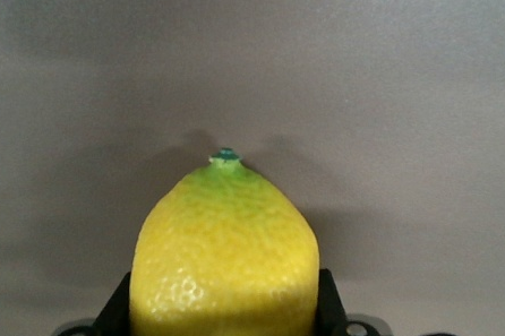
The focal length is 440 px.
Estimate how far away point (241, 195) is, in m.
0.128
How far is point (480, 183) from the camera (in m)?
0.152
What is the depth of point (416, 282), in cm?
16.7
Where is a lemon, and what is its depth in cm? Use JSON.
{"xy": [223, 293], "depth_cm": 11.2}
